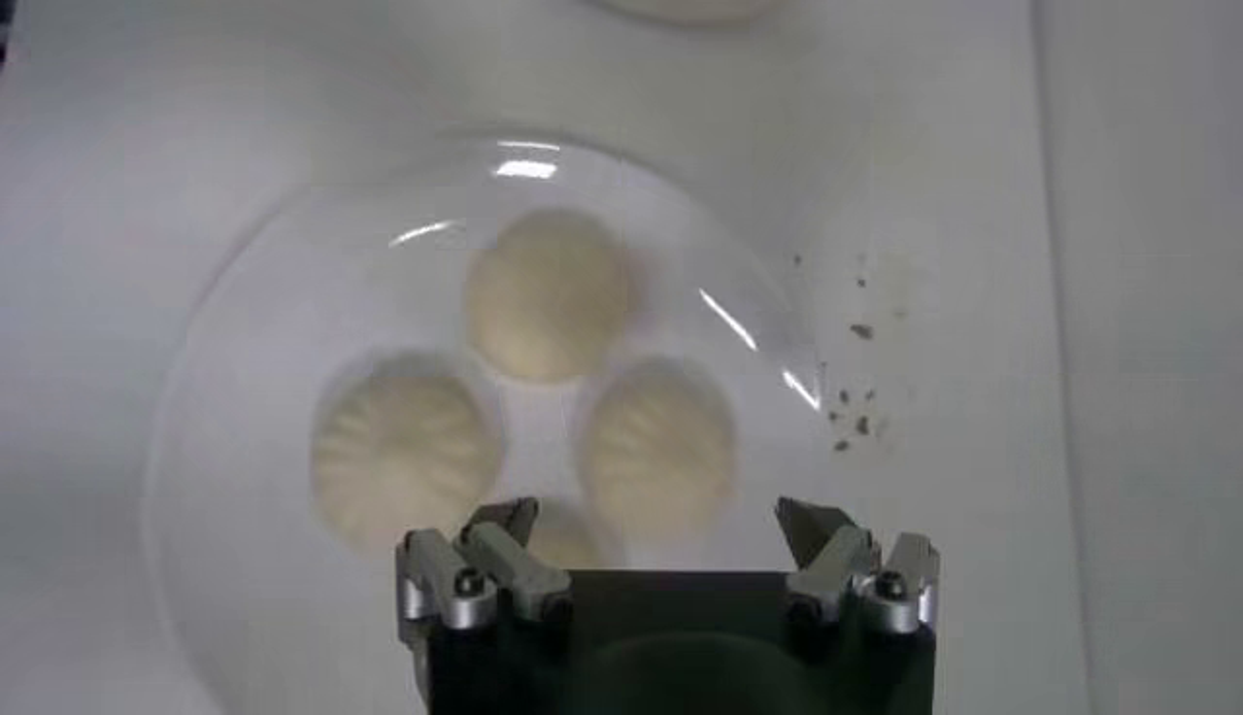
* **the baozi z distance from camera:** 326mm
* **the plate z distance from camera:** 282mm
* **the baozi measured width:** 82mm
